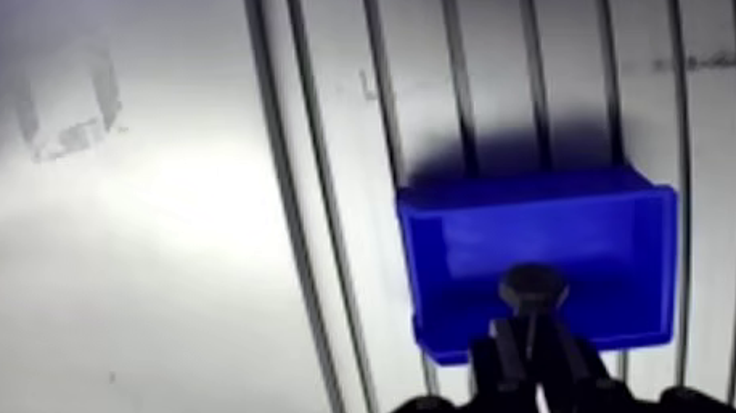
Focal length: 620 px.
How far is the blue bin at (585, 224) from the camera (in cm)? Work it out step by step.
Real size ≈ 17.0 cm
Opposite edges: (410, 276), (676, 251)
Size in pixels = √((676 - 410)² + (276 - 251)²) = 267 px
Depth = focal length · real size / size in pixels = 620 · 17.0 / 267 = 39.5 cm
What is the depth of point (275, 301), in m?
0.44
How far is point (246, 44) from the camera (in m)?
0.37
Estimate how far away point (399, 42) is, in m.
0.38
